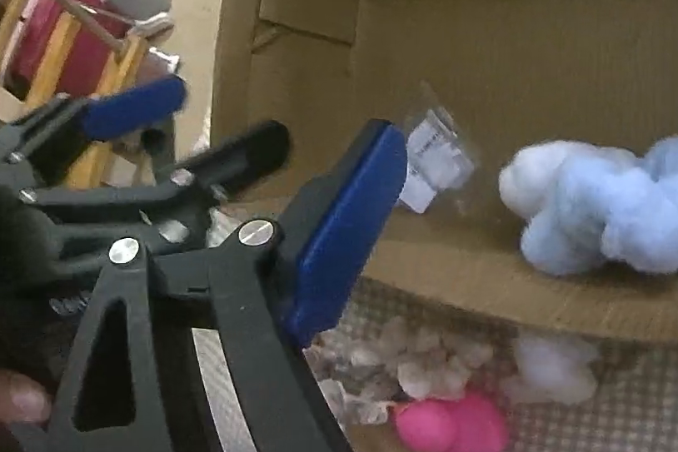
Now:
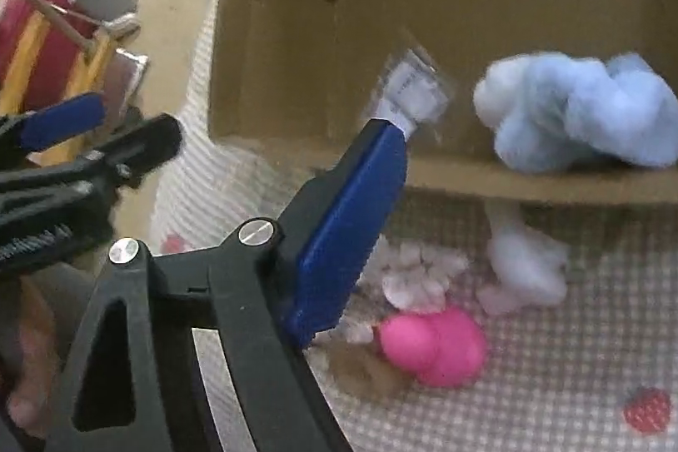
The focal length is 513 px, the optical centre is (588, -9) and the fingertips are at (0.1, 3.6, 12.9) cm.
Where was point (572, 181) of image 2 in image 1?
[605, 294]
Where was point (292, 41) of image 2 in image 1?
[301, 94]
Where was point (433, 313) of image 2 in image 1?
[452, 401]
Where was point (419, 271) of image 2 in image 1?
[439, 356]
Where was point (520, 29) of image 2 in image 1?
[553, 94]
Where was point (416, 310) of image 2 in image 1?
[435, 396]
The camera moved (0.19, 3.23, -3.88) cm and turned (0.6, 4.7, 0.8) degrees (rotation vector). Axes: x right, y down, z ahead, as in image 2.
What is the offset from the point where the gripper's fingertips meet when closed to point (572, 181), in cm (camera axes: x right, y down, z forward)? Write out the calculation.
Same point in image 1: (605, 294)
Lens distortion: too large to triangulate
Depth by eye ≈ 19.1 cm
Right of the camera ≈ -0.6 cm
Down from the camera ≈ 7.5 cm
Offset = (right, down, depth) - fingertips = (-0.6, 7.5, 19.1) - (0.1, 3.6, 12.9) = (-0.7, 3.9, 6.2) cm
If I closed now, would that point be between the fingertips? no
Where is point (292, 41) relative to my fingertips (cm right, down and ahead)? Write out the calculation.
Same point in image 1: (301, 94)
Lens distortion: too large to triangulate
Depth by eye ≈ 27.8 cm
Right of the camera ≈ -18.3 cm
Down from the camera ≈ 3.1 cm
Offset = (right, down, depth) - fingertips = (-18.3, 3.1, 27.8) - (0.1, 3.6, 12.9) = (-18.4, -0.5, 14.9) cm
If I closed now, would that point be between the fingertips? no
